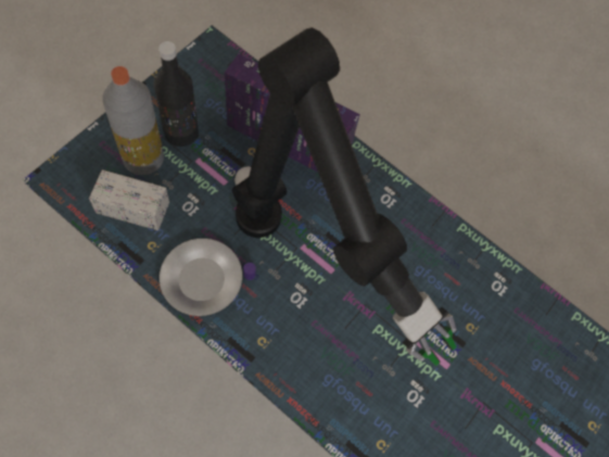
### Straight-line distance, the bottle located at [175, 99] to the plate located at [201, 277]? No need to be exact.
36 cm.

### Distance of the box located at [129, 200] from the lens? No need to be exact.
142 cm.

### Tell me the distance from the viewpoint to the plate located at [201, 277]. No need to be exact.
144 cm.

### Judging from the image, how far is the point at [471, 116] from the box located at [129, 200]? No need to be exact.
150 cm.

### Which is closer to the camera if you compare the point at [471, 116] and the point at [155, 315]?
The point at [155, 315].

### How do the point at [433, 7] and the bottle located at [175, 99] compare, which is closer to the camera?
The bottle located at [175, 99].

